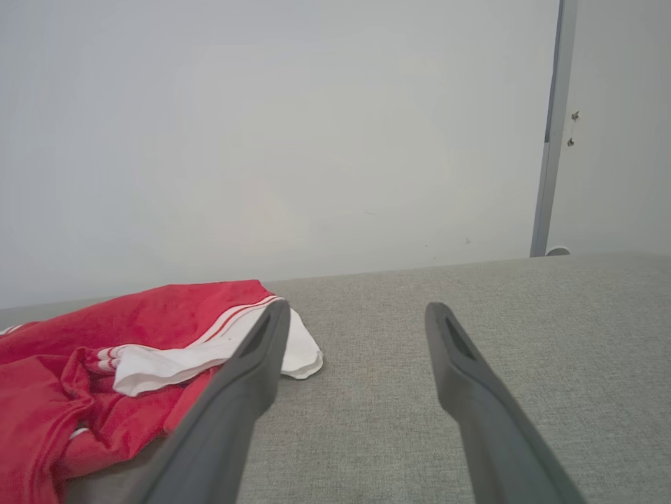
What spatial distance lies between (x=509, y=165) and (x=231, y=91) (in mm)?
379

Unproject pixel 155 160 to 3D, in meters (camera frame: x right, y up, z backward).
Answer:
(-0.242, 0.123, -0.472)

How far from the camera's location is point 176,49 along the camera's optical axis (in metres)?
0.415

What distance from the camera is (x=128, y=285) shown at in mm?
556

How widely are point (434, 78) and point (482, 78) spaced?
6.1 cm

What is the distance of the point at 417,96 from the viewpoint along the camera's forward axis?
0.429 m

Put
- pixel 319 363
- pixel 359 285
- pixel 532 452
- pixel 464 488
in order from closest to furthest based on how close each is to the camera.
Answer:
1. pixel 532 452
2. pixel 464 488
3. pixel 319 363
4. pixel 359 285

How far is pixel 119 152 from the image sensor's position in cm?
46.9

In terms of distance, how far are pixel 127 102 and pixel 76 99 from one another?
0.067 meters

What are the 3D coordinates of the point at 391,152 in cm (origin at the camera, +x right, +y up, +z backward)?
(7.5, 13.2, -45.7)

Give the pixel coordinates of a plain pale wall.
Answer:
(220,141)

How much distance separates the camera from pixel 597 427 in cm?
18.0

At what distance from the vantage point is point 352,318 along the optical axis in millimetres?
303

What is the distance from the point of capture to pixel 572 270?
0.321m

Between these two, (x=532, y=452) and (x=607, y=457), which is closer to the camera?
(x=532, y=452)

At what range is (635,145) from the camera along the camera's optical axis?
1.543 feet

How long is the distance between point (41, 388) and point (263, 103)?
0.363 meters

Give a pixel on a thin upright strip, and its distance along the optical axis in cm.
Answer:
[549, 141], 46.1 cm

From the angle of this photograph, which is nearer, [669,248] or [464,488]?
[464,488]
